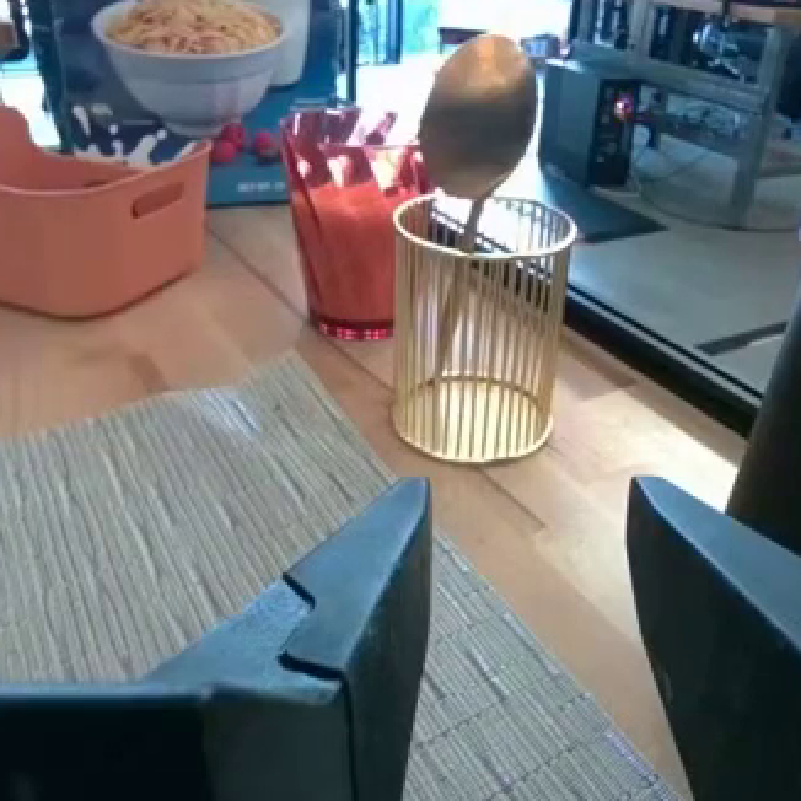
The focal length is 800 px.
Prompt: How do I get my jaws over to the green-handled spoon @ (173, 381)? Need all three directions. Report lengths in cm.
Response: I'd need a view that shows the green-handled spoon, and this one doesn't.

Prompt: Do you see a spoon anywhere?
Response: yes

